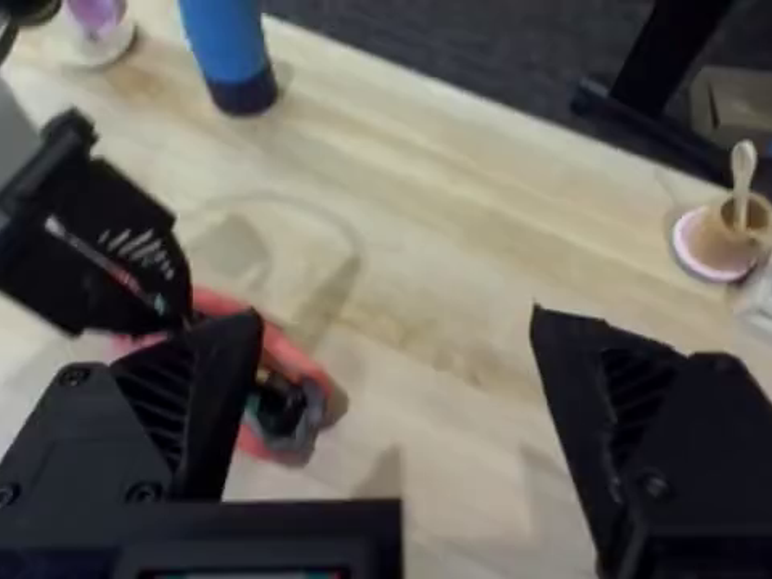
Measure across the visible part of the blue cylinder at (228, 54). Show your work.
True span ≈ 6.8 cm
Opposite edges: (198, 61), (265, 46)
Span in pixels = √((265 − 198)² + (61 − 46)²) = 69 px
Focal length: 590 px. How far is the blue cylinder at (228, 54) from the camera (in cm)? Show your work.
Distance from the camera = focal length × true span ÷ span in pixels = 590 × 6.8 ÷ 69 = 58.1 cm
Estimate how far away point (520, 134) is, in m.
0.652
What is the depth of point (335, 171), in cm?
62.8
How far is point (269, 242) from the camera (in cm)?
59.3
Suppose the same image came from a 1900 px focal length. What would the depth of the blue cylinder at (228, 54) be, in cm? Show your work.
Distance from the camera = focal length × true span ÷ span in pixels = 1900 × 6.8 ÷ 69 = 187.2 cm
